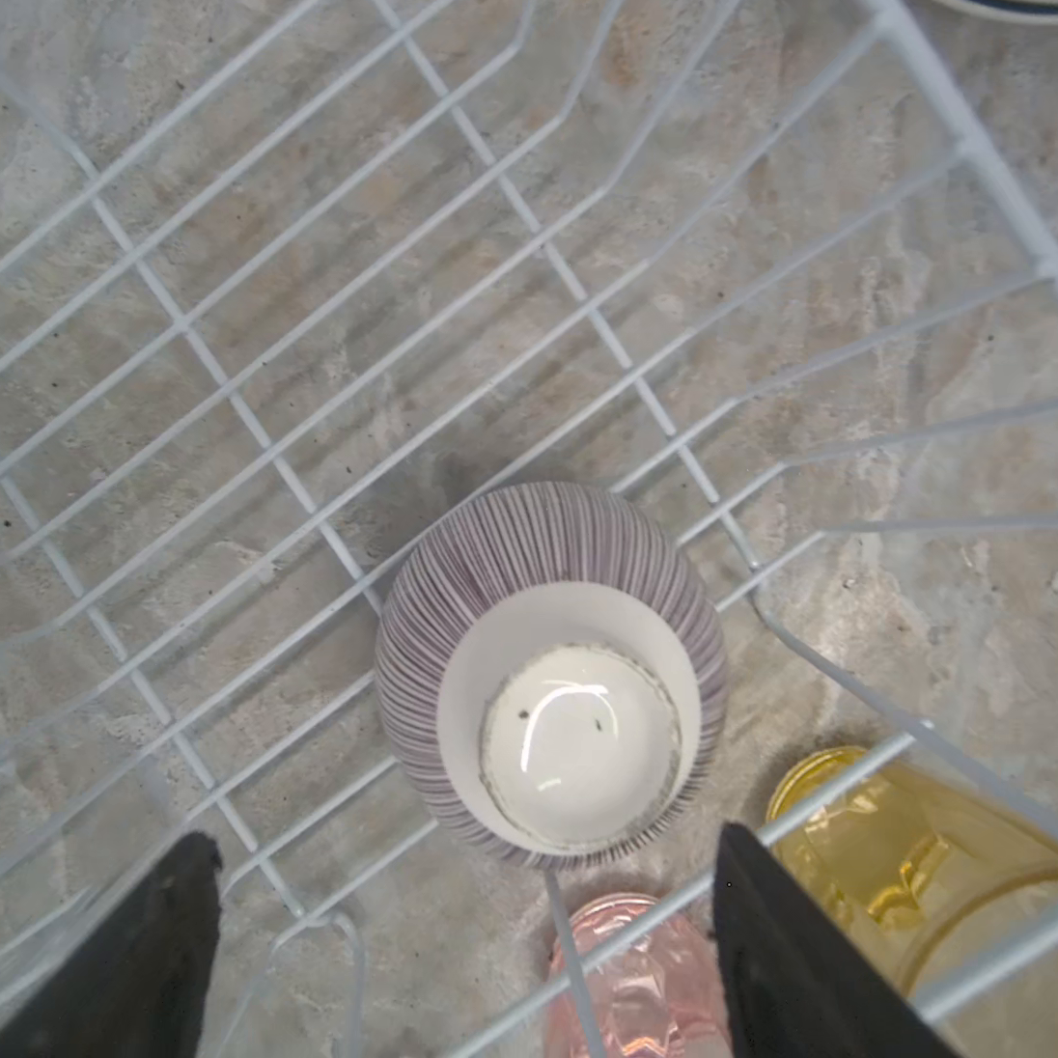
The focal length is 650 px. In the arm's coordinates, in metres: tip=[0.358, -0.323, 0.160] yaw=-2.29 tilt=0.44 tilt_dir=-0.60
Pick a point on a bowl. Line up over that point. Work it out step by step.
Bowl: at (555, 673)
Going straight down, the gripper lands at: (462, 695)
Offset right in the picture ≈ 0.023 m
Offset up in the picture ≈ 0.008 m
Picture right, in the arm's axes = (cos(yaw), sin(yaw)) = (cos(-2.29), sin(-2.29)) = (-0.659, -0.752)
Picture up, in the arm's axes = (-sin(yaw), cos(yaw)) = (0.752, -0.659)
Move = offset right × picture right + offset up × picture up = 0.023 × (-0.659, -0.752) + 0.008 × (0.752, -0.659) = (-0.009, -0.023) m
Goal = tip + move = (0.358, -0.323) + (-0.009, -0.023) = (0.349, -0.346) m
Distance to move = √((-0.009)² + (-0.023)²) = 0.025 m
Already lined up (within 0.02 m)? 0.025 ≥ 0.02, so no
